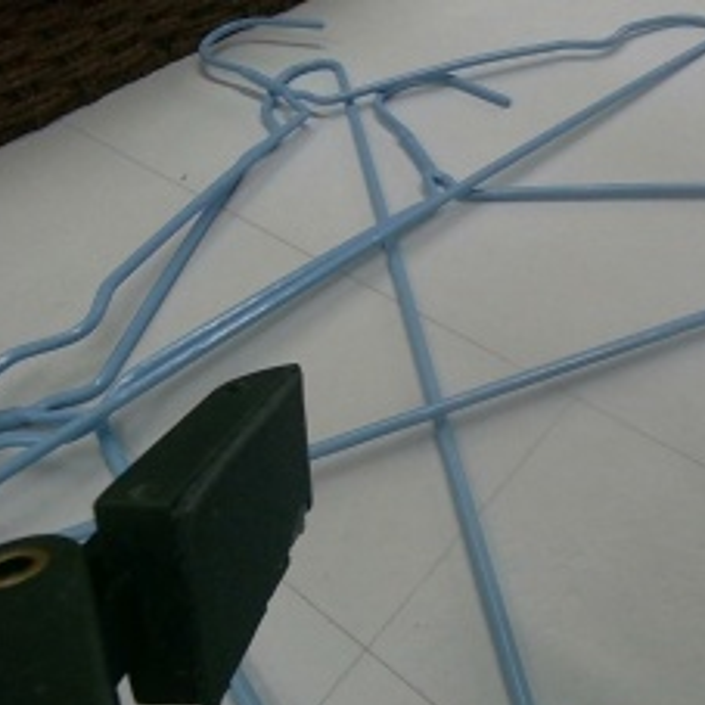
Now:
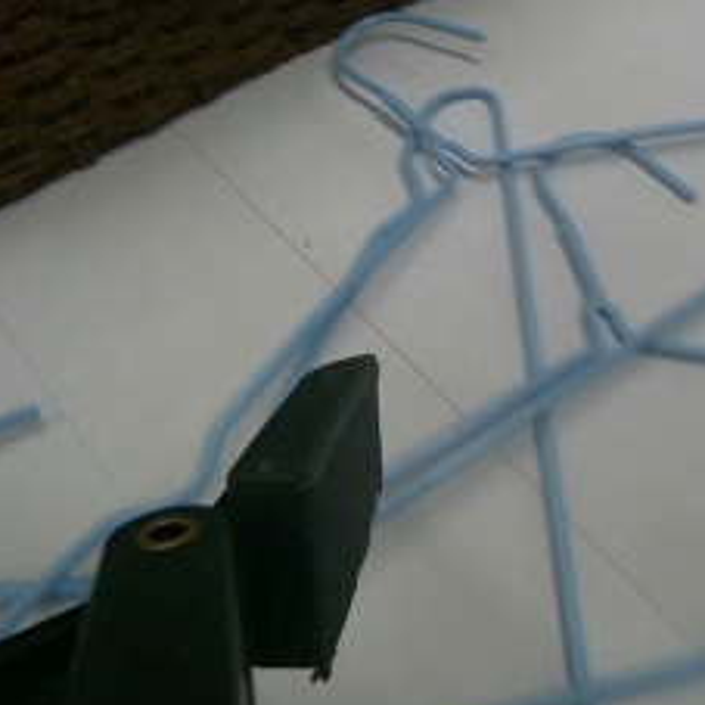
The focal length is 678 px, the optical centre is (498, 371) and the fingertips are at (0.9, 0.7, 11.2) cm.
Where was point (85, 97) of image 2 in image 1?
out of view
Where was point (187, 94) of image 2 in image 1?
[71, 91]
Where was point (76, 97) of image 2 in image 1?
out of view
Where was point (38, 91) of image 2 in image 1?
out of view
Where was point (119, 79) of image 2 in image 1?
[6, 75]
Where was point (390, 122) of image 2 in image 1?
[251, 93]
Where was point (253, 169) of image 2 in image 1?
[135, 138]
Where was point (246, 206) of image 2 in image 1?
[130, 162]
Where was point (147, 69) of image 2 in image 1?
[31, 68]
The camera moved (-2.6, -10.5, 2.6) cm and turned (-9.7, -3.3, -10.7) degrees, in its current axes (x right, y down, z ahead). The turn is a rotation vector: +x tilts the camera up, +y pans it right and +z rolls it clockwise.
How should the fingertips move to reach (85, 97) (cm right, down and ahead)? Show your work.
In image 1: out of view, so can't triangulate
Depth ≈ 24.5 cm
Right of the camera ≈ -15.1 cm
Down from the camera ≈ -10.0 cm
Offset = (right, down, depth) - fingertips = (-15.1, -10.0, 24.5) - (0.9, 0.7, 11.2) = (-16.0, -10.7, 13.3) cm
Would closing now pinch that exact spot? no
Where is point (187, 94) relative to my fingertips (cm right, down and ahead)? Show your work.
In image 1: (71, 91)
Lens distortion: small
Corrected for the turn = (71, 91) rotated by (9.7, 3.3, 10.7) degrees = (158, -121)
Disparity in y = -121 - 94 = -215 px
Pixels from centre = -121 - 371 = -492 px
Depth = (focal length · move down - pixels from centre · move ahead) / disparity = (678 · (-10.5) - (-492) · 2.6) / (-215) = (-7119 - (-1279.2)) / (-215) = -5839.8 / (-215) = 27.2 cm
Right of the camera ≈ -12.6 cm
Down from the camera ≈ -11.2 cm
Offset = (right, down, depth) - fingertips = (-12.6, -11.2, 27.2) - (0.9, 0.7, 11.2) = (-13.5, -11.9, 16.0) cm
Would closing now pinch that exact spot? no
